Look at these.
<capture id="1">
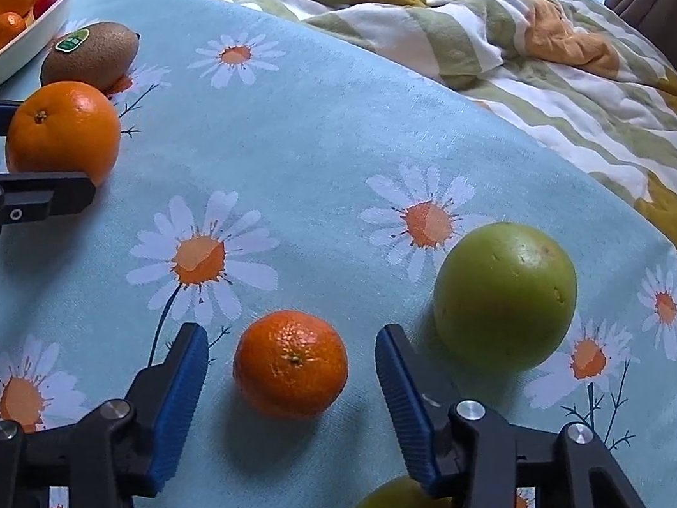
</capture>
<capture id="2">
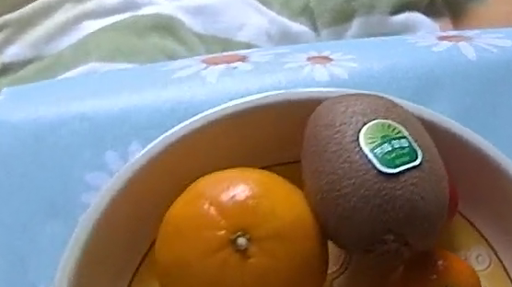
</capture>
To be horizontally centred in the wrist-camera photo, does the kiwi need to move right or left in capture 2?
left

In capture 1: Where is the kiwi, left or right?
left

